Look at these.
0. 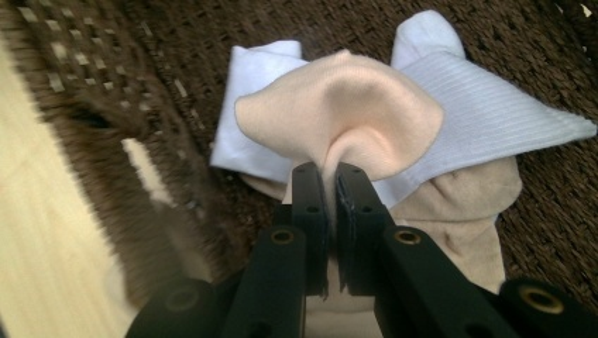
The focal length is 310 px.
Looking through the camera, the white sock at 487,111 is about 16.0 cm away.
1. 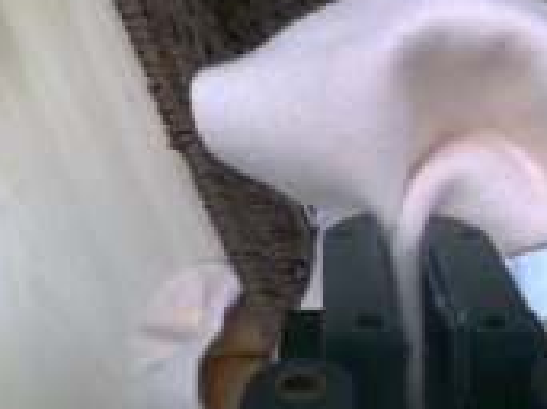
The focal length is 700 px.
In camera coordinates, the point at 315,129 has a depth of 10.9 cm.
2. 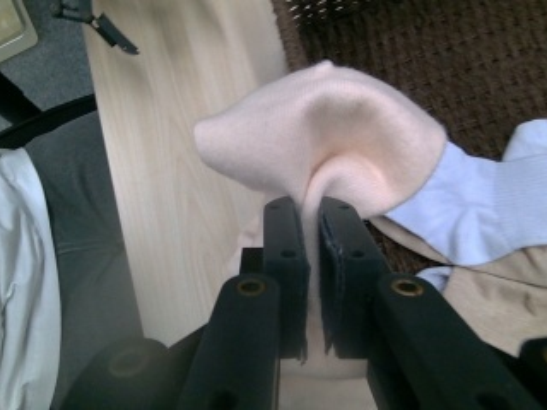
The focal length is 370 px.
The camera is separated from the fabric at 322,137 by 11.5 cm.
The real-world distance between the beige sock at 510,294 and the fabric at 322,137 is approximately 22.9 cm.
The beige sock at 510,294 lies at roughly 26.3 cm from the camera.
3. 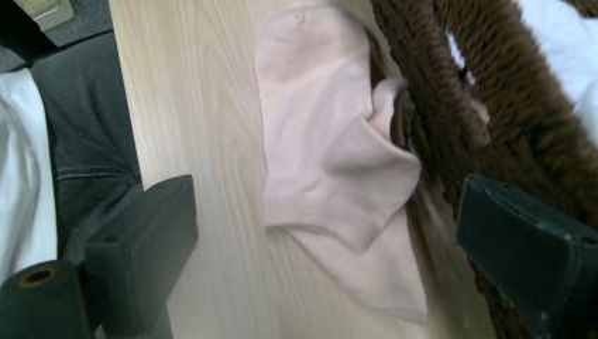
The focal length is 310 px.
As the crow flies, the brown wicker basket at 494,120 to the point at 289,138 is 12.2 cm.
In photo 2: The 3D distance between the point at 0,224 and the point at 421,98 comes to 42.1 cm.
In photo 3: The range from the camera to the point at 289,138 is 20.4 cm.
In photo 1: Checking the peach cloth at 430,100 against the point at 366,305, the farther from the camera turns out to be the peach cloth at 430,100.
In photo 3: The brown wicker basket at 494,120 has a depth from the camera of 10.8 cm.
